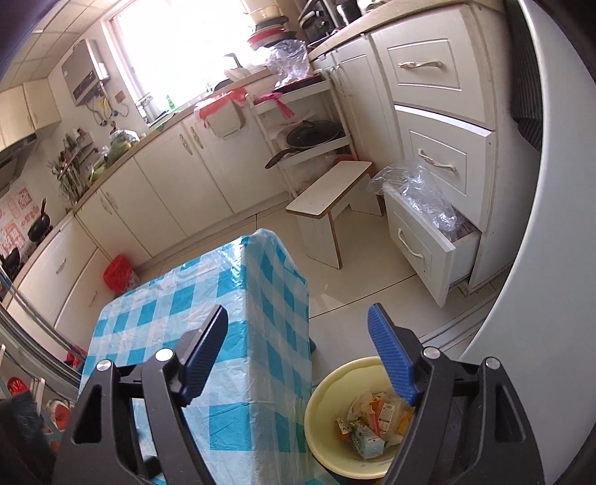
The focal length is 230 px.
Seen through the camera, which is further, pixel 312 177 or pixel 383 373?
pixel 312 177

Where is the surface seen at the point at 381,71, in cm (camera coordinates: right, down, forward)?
(21.6, -46.5, 43.4)

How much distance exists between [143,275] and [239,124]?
1.287 metres

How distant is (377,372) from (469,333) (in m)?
0.368

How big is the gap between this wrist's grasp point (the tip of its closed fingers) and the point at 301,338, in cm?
42.8

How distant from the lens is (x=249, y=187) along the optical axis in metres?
1.266

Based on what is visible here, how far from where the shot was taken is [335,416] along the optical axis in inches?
13.99

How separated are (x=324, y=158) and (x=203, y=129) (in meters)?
0.652

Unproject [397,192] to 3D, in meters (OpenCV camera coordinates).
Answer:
(0.270, -0.157, 0.573)

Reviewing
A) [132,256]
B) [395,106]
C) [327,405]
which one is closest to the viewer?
[327,405]

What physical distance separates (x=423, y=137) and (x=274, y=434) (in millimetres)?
625

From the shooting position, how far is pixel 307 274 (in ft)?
2.964

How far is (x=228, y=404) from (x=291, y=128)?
1.125 metres

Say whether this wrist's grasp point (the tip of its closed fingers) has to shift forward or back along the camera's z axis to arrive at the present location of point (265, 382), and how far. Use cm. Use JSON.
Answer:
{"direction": "forward", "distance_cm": 11.8}

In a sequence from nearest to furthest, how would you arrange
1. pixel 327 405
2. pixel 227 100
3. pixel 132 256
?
pixel 327 405 → pixel 227 100 → pixel 132 256

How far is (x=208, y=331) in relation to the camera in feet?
0.285

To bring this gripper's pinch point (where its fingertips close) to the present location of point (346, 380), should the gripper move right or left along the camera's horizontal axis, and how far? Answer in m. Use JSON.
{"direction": "right", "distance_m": 0.086}

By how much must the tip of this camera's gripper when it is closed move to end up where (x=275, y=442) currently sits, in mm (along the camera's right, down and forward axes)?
(-27, 184, 66)

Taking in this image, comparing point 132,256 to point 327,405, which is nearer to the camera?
point 327,405

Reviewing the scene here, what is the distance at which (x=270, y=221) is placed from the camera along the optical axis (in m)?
1.288

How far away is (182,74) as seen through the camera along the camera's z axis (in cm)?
115.9

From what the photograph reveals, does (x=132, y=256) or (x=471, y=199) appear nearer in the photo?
(x=471, y=199)

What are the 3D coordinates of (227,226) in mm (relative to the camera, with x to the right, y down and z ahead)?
(-452, -153, 1406)

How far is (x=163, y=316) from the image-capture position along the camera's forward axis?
35.4 centimetres

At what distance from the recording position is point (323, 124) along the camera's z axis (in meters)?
0.980

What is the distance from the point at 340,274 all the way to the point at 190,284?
57.7 cm

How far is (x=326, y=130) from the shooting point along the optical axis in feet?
3.186
